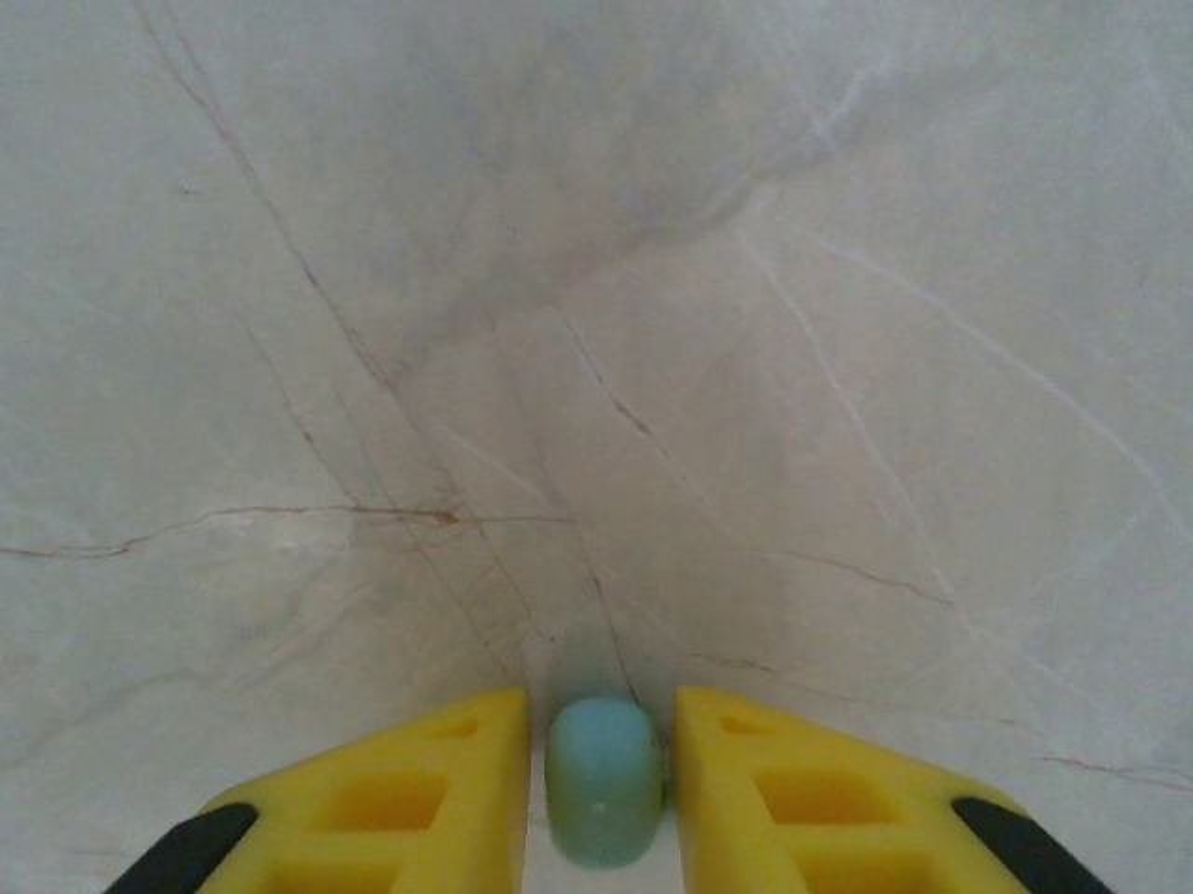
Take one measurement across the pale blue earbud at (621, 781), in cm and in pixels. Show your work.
True span ≈ 1.5 cm
Edges: (545, 781), (664, 781)
Span in the image = 664 - 545 = 119 px
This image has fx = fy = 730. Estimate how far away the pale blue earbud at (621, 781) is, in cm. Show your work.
Distance = focal length · true span / span in the image = 730 · 1.5 / 119 = 9.2 cm
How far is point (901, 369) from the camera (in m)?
0.077
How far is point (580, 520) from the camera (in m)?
0.083
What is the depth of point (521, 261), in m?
0.071
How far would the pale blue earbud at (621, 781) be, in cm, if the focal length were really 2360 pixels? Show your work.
Distance = focal length · true span / span in the image = 2360 · 1.5 / 119 = 29.7 cm
